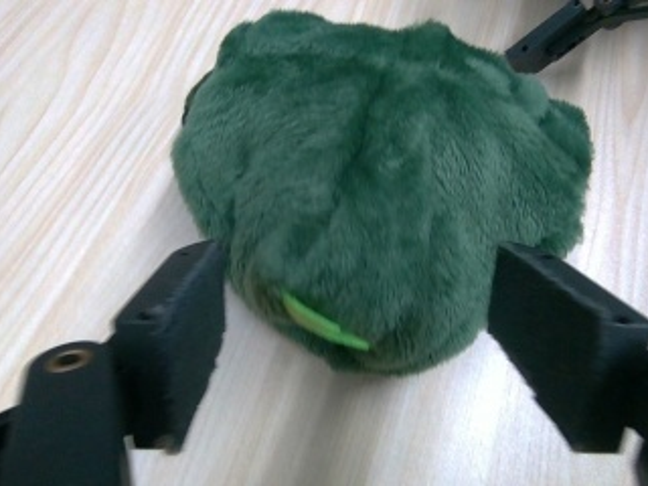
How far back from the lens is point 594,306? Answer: 7.1 cm
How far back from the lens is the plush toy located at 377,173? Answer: 13.6 cm
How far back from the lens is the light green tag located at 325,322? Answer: 13.6 cm
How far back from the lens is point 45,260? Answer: 19.1 cm
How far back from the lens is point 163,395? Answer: 6.9 cm
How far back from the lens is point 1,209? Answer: 20.2 cm
